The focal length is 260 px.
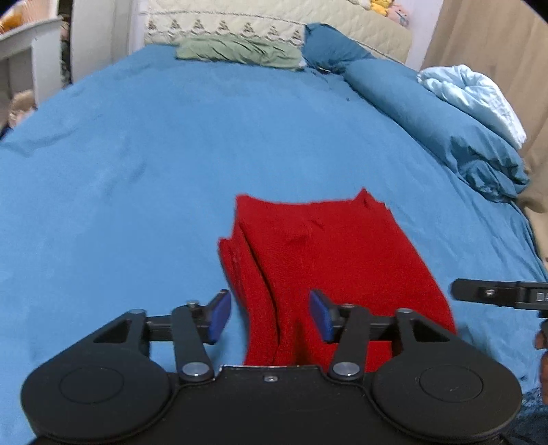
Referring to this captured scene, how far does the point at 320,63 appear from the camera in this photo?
1234mm

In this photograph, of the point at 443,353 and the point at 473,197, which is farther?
the point at 473,197

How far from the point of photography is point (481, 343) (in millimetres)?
240

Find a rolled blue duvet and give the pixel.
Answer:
(428,113)

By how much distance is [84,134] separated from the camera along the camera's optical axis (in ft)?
1.186

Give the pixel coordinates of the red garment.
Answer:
(329, 260)

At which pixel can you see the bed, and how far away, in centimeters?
(137, 171), 31.6 centimeters

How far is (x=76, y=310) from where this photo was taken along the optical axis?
17.4 centimetres

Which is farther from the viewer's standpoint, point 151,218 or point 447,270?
point 447,270

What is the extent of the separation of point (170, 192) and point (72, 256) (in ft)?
0.482

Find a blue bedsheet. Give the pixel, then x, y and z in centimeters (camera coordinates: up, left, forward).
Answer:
(137,154), at (13.4, 21.2, 34.5)

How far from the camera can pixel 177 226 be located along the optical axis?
10.53 inches

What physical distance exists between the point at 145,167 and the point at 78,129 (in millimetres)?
248

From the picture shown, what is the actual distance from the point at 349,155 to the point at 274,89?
0.439 metres

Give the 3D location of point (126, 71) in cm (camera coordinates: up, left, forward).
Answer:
(62.3, 54.1, 67.7)

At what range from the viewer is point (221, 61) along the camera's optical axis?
100.0cm

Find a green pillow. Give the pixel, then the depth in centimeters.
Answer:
(240, 51), 98.7 centimeters

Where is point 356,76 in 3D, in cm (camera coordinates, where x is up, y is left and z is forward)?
(77.9, -39.8, 99.0)

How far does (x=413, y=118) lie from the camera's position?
2.171 feet

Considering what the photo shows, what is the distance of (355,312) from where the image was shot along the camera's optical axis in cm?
9.9

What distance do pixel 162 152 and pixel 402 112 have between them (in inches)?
30.20

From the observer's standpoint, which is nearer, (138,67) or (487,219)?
(487,219)
